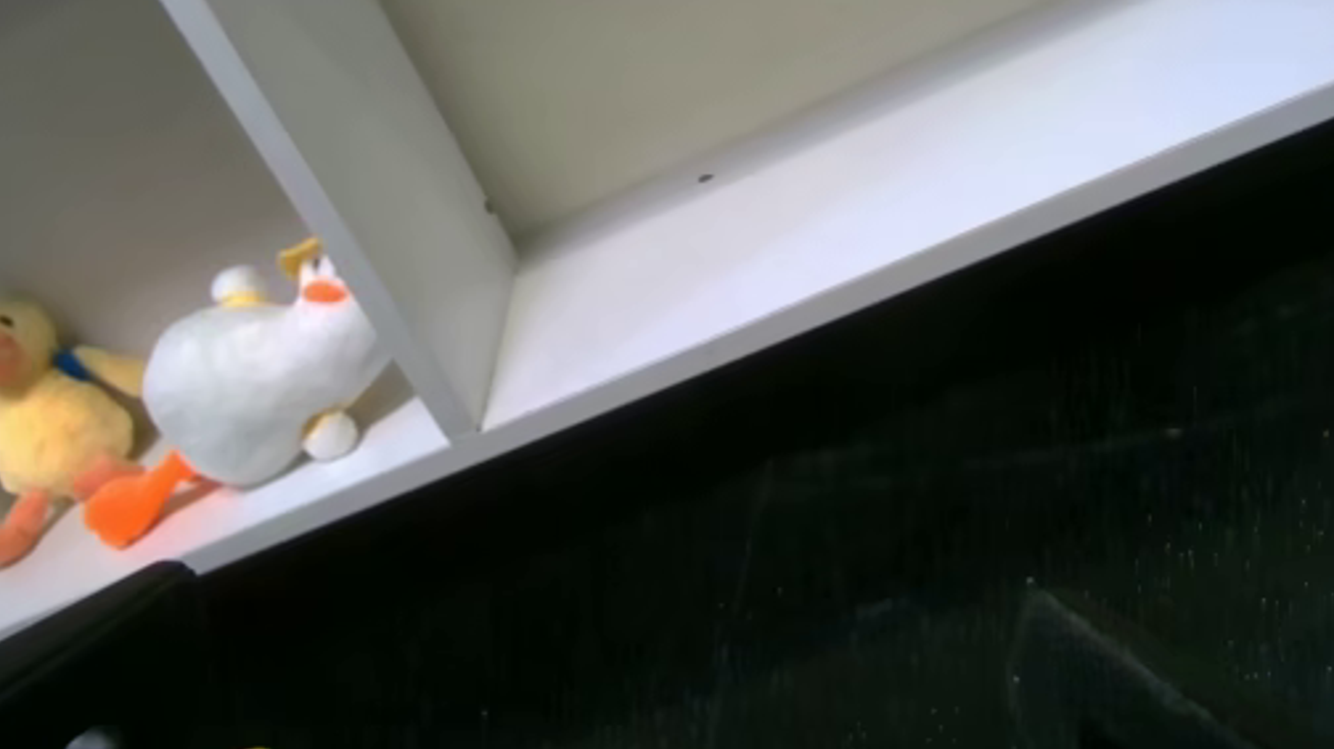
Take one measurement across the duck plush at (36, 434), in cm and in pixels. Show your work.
True size ≈ 12.9 cm
Opposite edges: (32, 545), (41, 307)
Apparent size = √((41 − 32)² + (545 − 307)²) = 238 px
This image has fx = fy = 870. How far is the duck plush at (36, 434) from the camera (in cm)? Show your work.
Depth = focal length × true size ÷ apparent size = 870 × 12.9 ÷ 238 = 47.2 cm
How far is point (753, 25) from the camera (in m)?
0.470
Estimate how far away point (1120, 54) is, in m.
0.370
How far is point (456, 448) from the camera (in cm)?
33.9
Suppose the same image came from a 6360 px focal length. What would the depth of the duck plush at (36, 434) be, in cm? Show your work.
Depth = focal length × true size ÷ apparent size = 6360 × 12.9 ÷ 238 = 344.7 cm
